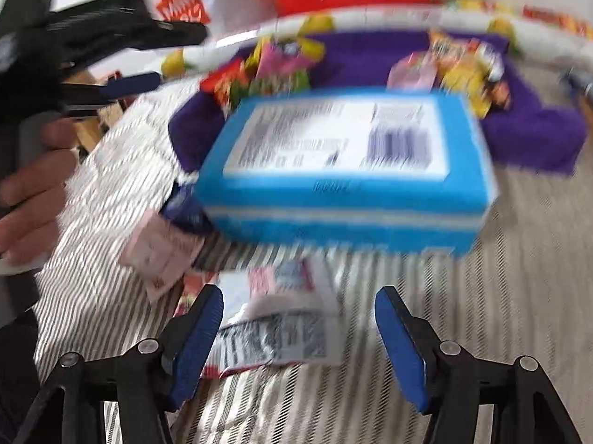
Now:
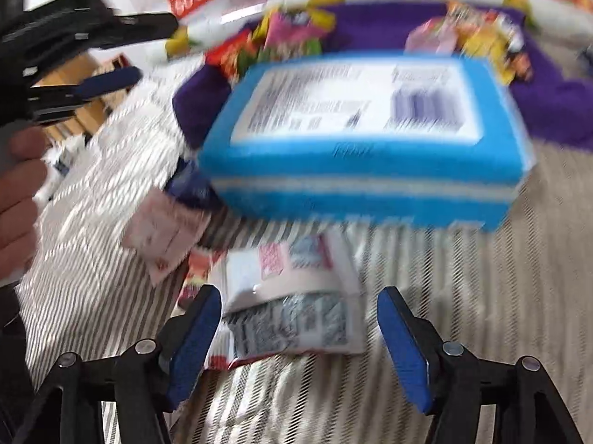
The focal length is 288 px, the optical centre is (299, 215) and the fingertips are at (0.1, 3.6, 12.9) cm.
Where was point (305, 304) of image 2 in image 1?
[287, 322]
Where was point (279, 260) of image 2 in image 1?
[265, 282]
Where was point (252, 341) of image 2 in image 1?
[241, 353]
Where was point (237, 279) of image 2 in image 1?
[228, 298]
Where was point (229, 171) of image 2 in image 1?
[221, 200]
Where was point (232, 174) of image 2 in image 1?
[224, 203]
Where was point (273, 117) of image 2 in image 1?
[262, 153]
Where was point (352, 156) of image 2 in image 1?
[330, 192]
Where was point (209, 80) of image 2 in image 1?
[203, 107]
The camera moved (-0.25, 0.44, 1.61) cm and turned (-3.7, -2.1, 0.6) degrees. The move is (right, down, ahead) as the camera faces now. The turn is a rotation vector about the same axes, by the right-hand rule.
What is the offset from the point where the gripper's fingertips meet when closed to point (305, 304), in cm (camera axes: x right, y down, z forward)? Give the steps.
In image 1: (287, 322)
Lens distortion: small
With the camera's turn undone = (287, 322) rotated by (3.7, 2.1, -0.6) degrees = (299, 301)
Disparity in x = 299 − 305 = -6 px, too small to triangulate
Estimated depth ≈ 11.6 cm
Right of the camera = (x − centre x) × depth ÷ focal length = (305 − 299) × 11.6 ÷ 288 = 0.2 cm
Down from the camera = (y − centre y) × depth ÷ focal length = (304 − 215) × 11.6 ÷ 288 = 3.6 cm
From the fingertips = (right, down, depth) − fingertips = (0.2, 3.6, 11.6) − (0.1, 3.6, 12.9) = (0.1, 0.0, -1.3) cm
Between the fingers? yes
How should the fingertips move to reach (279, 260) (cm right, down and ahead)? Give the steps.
In image 1: (265, 282)
Lens distortion: small
With the camera's turn undone = (265, 282) rotated by (3.7, 2.1, -0.6) degrees = (277, 263)
Disparity in y = 263 − 260 = 3 px, too small to triangulate
Estimated depth ≈ 13.0 cm
Right of the camera = (x − centre x) × depth ÷ focal length = (279 − 299) × 13.0 ÷ 288 = -0.9 cm
Down from the camera = (y − centre y) × depth ÷ focal length = (260 − 215) × 13.0 ÷ 288 = 2.0 cm
From the fingertips = (right, down, depth) − fingertips = (-0.9, 2.0, 13.0) − (0.1, 3.6, 12.9) = (-1.0, -1.6, 0.1) cm
Between the fingers? maybe
